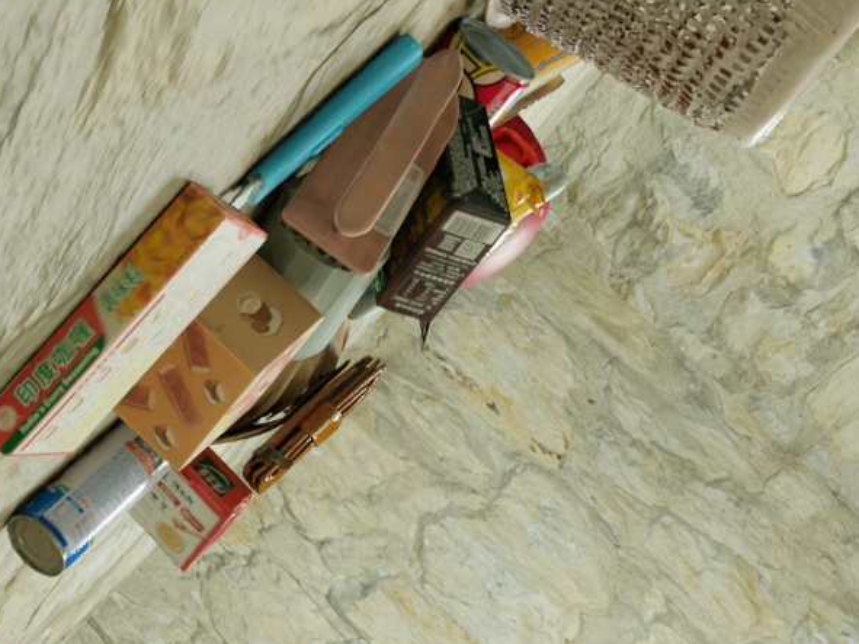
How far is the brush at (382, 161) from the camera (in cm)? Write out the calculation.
Edges: (455, 50), (321, 250)
Real size across the line of sight ≈ 14.3 cm
Size in pixels = sqrt((455 - 321)^2 + (250 - 50)^2) = 241 px
Focal length ≈ 1330 px
Distance = focal length * real size / size in pixels = 1330 * 14.3 / 241 = 78.9 cm
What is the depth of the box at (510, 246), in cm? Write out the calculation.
Edges: (521, 116), (362, 323)
Real size across the line of sight ≈ 21.0 cm
Size in pixels = sqrt((521 - 362)^2 + (323 - 116)^2) = 261 px
Distance = focal length * real size / size in pixels = 1330 * 21.0 / 261 = 107.0 cm
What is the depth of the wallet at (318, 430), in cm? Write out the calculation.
Edges: (249, 486), (377, 358)
Real size across the line of sight ≈ 14.1 cm
Size in pixels = sqrt((377 - 249)^2 + (486 - 358)^2) = 181 px
Distance = focal length * real size / size in pixels = 1330 * 14.1 / 181 = 103.6 cm
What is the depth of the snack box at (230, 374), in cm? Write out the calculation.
Edges: (291, 285), (147, 445)
Real size across the line of sight ≈ 12.9 cm
Size in pixels = sqrt((291 - 147)^2 + (445 - 285)^2) = 215 px
Distance = focal length * real size / size in pixels = 1330 * 12.9 / 215 = 79.8 cm
